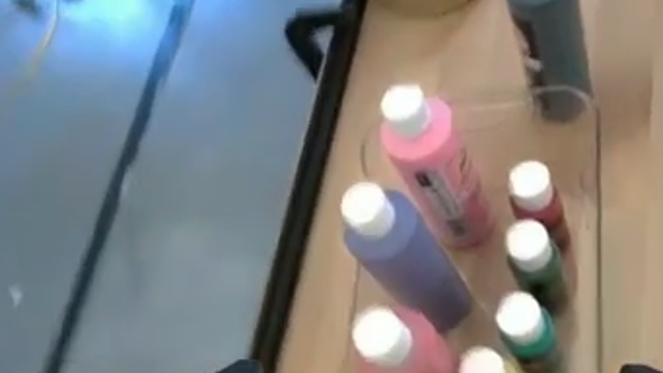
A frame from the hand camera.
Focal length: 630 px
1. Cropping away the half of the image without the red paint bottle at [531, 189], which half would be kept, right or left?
right
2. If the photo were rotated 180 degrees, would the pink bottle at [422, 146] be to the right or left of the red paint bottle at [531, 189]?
right
